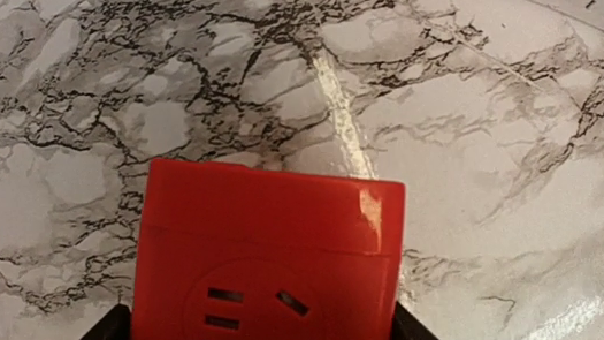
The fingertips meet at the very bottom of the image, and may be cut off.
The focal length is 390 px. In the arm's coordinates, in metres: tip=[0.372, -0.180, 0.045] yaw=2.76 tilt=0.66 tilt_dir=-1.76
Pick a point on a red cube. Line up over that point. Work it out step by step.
Red cube: at (268, 288)
Where the gripper would land: (256, 325)
Gap right in the image ≈ 0.006 m
Gap up in the image ≈ 0.015 m
Image right, in the arm's axes = (cos(yaw), sin(yaw)) = (cos(2.76), sin(2.76)) = (-0.928, 0.372)
Image up, in the arm's axes = (-sin(yaw), cos(yaw)) = (-0.372, -0.928)
Move = gap right * image right + gap up * image up = 0.006 * (-0.928, 0.372) + 0.015 * (-0.372, -0.928) = (-0.011, -0.012) m
New position = tip + move = (0.372, -0.180) + (-0.011, -0.012) = (0.361, -0.192) m
Length of the move = sqrt((-0.011)^2 + (-0.012)^2) = 0.016 m
Already lined up (within 0.02 m)? 0.016 < 0.02, so yes
